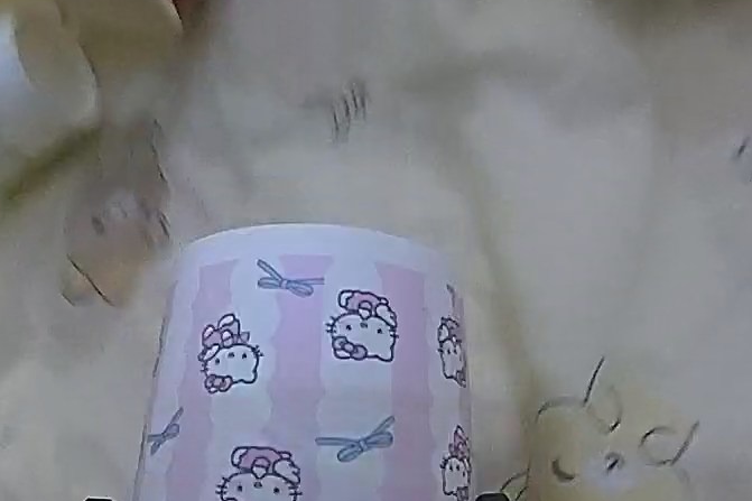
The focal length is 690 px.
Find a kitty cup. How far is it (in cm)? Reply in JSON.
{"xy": [305, 476], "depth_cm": 9.5}
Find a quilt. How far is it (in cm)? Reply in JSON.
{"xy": [716, 151], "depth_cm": 13.5}
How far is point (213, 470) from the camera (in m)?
0.10
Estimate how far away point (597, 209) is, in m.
0.15
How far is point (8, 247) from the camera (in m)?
0.27
